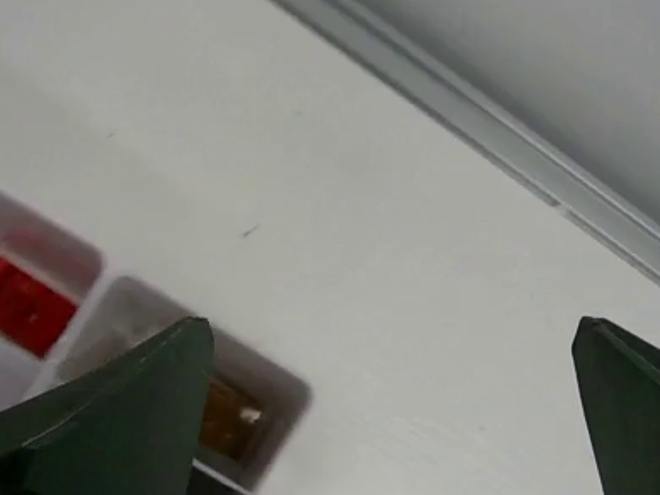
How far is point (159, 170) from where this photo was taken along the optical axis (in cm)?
43.3

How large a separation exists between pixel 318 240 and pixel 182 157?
0.101m

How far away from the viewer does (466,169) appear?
18.66 inches

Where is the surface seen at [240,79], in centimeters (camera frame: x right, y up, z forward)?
(-6.0, 11.5, 46.3)

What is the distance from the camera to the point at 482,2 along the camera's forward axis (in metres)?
0.463

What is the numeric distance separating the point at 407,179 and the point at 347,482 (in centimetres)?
20.2

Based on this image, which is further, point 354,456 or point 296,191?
point 296,191

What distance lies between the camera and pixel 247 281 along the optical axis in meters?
0.421

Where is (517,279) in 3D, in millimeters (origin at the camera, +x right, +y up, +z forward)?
(130, -22, 454)

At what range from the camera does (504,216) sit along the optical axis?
0.468 m

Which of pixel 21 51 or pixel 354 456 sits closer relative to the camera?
pixel 354 456

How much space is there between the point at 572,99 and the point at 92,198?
33.8 cm

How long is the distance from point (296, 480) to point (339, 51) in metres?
0.293

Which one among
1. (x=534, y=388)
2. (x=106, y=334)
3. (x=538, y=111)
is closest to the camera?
(x=106, y=334)

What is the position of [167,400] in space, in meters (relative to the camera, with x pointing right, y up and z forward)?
(-0.029, -0.027, 0.123)

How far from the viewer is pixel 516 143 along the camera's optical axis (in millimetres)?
506

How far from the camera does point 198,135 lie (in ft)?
1.460

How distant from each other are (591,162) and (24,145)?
40.1cm

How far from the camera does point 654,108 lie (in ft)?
1.447

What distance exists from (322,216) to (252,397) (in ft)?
0.428

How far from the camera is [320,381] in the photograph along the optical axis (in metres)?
0.409

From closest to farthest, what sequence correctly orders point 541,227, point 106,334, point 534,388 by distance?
point 106,334
point 534,388
point 541,227

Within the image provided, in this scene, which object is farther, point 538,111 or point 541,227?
point 538,111
